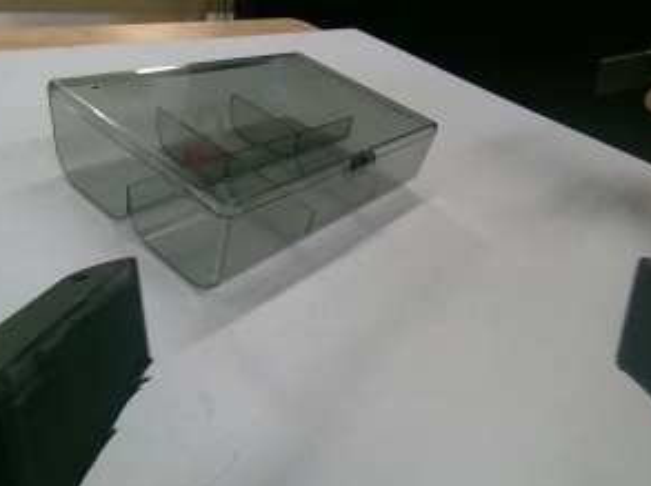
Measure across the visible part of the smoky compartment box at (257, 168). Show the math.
Real span ~ 19.9 cm
Edges: (79, 188), (427, 149)
Span in pixels = sqrt((427 - 79)**2 + (188 - 149)**2) = 350 px
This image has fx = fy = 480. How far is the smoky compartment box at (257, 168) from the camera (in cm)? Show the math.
Depth = focal length * real span / span in pixels = 480 * 19.9 / 350 = 27.3 cm
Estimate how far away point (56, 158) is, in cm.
26.3
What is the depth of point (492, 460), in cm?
18.5
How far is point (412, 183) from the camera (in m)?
0.34
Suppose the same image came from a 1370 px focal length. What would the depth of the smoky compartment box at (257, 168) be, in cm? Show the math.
Depth = focal length * real span / span in pixels = 1370 * 19.9 / 350 = 77.9 cm
